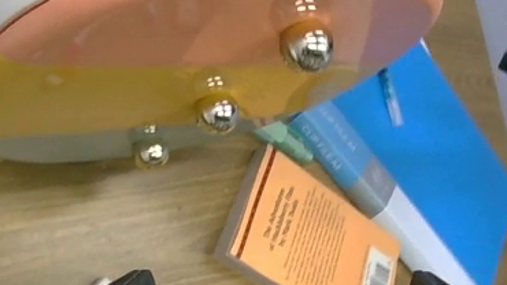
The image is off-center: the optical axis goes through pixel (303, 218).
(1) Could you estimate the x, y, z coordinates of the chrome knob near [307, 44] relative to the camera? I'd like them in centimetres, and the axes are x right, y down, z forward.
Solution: [0.2, -7.1, 21.7]
